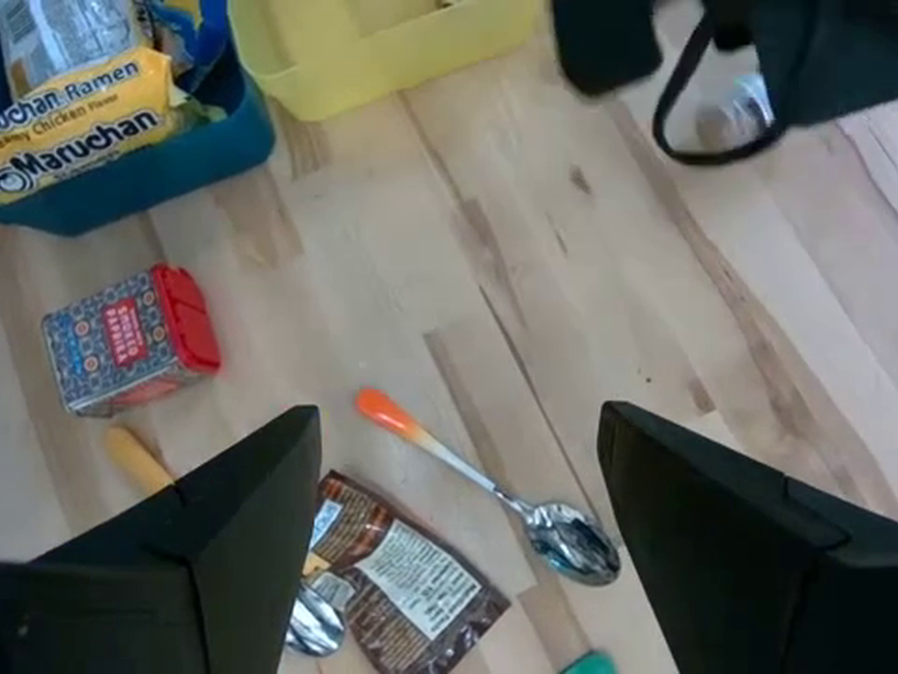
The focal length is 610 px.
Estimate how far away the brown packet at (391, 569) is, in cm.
33.6
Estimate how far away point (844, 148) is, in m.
0.351
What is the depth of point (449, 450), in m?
0.352
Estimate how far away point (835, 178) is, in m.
0.349
